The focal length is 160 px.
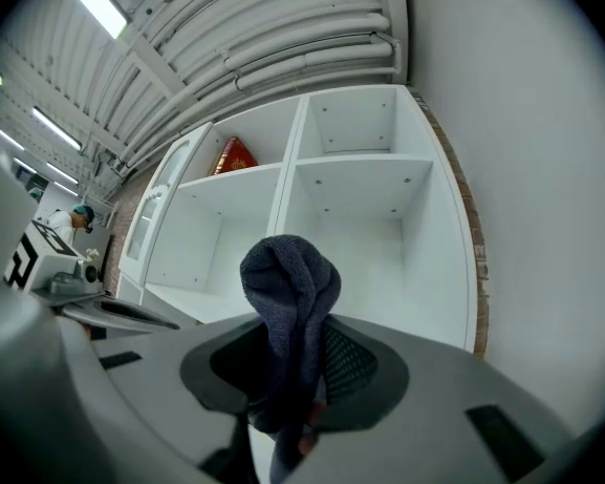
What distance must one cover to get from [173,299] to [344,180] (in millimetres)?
454

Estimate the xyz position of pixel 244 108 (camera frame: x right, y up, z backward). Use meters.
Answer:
(-0.460, 1.064, -0.993)

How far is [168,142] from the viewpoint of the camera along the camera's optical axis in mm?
1209

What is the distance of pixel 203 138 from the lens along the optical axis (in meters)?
0.48

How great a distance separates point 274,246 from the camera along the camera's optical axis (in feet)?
0.29

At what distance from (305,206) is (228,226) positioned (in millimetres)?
397

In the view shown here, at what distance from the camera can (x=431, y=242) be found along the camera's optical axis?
0.819ft

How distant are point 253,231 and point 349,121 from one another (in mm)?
511

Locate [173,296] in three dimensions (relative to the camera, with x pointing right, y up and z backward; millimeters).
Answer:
(-307, -133, -306)

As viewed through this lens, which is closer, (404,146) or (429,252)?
(429,252)

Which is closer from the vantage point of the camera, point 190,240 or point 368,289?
point 368,289

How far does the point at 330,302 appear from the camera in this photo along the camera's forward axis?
0.10 m

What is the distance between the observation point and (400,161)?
0.23m

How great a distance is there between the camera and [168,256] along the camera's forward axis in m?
0.41

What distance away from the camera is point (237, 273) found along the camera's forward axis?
0.53m

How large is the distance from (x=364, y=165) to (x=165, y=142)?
82.64 inches

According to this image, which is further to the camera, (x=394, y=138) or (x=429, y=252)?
(x=394, y=138)

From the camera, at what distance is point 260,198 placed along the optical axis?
0.43 meters

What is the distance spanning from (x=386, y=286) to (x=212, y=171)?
694 millimetres

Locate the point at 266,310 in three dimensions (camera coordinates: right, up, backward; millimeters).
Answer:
(-21, -41, -90)

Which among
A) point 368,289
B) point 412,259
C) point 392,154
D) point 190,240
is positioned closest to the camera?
point 392,154

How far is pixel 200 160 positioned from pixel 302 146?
0.42 meters

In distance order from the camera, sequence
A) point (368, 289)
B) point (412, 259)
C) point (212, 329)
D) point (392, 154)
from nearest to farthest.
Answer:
point (212, 329) < point (392, 154) < point (412, 259) < point (368, 289)
